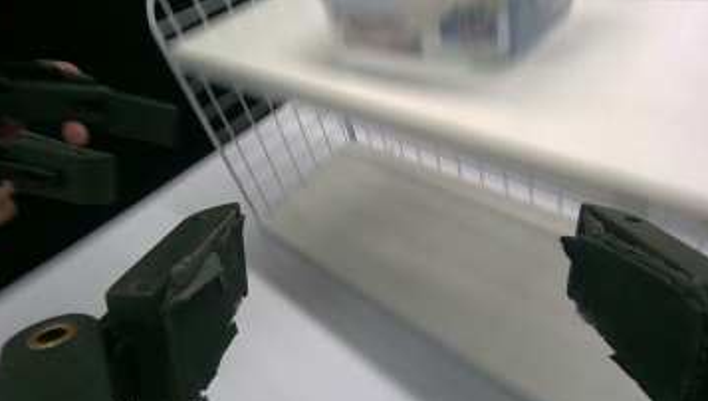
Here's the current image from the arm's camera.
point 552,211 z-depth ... 39.6 cm
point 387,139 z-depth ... 53.6 cm
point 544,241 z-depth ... 37.4 cm
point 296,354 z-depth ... 35.4 cm
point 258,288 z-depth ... 41.4 cm
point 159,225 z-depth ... 52.0 cm
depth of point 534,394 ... 28.5 cm
